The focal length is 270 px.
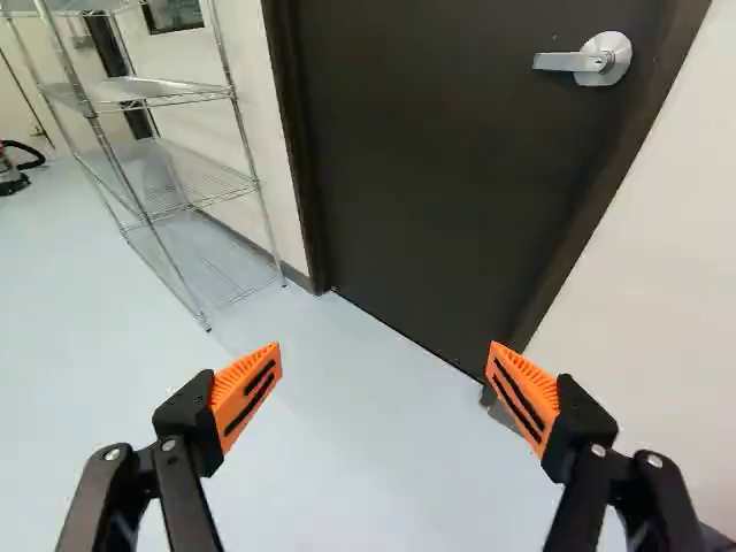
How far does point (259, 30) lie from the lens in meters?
0.783

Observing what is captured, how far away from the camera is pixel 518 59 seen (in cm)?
50.5

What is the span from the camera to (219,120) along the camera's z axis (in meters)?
1.128

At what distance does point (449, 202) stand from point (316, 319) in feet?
2.575

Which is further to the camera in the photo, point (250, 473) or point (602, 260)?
point (250, 473)

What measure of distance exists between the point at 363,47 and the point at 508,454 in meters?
1.211

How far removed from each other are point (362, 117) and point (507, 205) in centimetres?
47.4

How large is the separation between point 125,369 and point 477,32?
1.522m

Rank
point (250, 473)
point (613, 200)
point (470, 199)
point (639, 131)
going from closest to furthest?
point (639, 131) → point (613, 200) → point (470, 199) → point (250, 473)

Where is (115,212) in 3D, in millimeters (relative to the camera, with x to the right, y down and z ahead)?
(-1967, -562, 2016)

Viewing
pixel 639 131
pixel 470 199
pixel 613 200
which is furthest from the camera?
pixel 470 199

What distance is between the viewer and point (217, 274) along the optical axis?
146.4cm

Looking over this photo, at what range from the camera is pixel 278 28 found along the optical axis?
761mm

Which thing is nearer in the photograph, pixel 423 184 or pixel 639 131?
pixel 639 131

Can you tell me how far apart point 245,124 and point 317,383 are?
3.328 ft

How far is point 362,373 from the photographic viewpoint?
1.042 meters

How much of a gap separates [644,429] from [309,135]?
126.2 cm

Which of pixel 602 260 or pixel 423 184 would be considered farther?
pixel 423 184

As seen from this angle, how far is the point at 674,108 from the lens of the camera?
37.2 cm

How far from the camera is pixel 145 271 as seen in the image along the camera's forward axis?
59.15 inches

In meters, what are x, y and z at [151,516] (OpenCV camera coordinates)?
(-0.613, 0.620, 0.714)

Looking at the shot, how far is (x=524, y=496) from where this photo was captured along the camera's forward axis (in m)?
0.761

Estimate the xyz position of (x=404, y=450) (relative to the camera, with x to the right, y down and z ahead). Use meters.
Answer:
(0.079, 0.503, 0.844)
